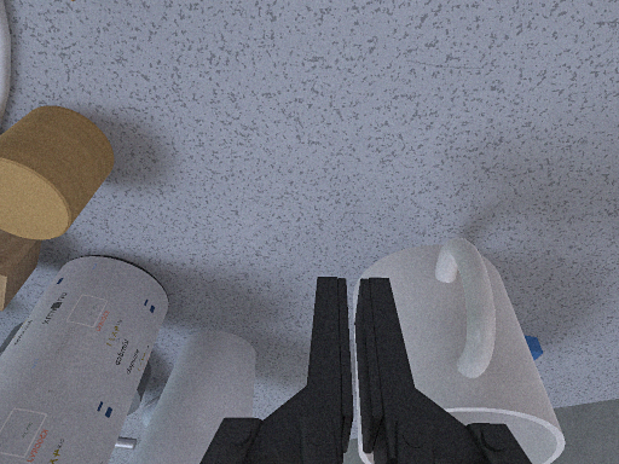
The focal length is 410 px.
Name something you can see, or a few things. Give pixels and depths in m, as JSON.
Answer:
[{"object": "mug", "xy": [444, 337], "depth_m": 0.176}, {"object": "cup", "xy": [200, 398], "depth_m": 0.242}, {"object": "can", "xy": [79, 363], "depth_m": 0.187}, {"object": "cylinder", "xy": [50, 170], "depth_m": 0.152}]

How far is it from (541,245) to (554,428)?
0.092m

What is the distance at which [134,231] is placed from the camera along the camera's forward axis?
0.223 metres

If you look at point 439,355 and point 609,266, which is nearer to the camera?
point 439,355

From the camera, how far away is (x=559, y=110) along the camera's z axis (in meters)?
0.165

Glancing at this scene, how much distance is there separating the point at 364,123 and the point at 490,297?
86 millimetres

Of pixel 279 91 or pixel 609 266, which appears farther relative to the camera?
pixel 609 266

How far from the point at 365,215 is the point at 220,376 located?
13.9 centimetres

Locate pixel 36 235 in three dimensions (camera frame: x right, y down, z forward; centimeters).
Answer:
(-11.2, 0.1, 16.8)

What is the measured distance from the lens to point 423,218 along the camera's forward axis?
0.206 meters

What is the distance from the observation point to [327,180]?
19.4 centimetres

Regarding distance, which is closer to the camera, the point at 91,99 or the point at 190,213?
the point at 91,99

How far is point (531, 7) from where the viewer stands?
14.1cm

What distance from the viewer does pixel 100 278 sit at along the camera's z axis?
220 mm

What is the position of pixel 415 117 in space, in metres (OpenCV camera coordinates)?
(0.044, -0.048, 0.171)

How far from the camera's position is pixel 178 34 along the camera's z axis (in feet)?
0.503

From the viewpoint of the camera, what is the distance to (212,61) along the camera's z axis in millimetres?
159

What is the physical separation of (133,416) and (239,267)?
0.245 metres
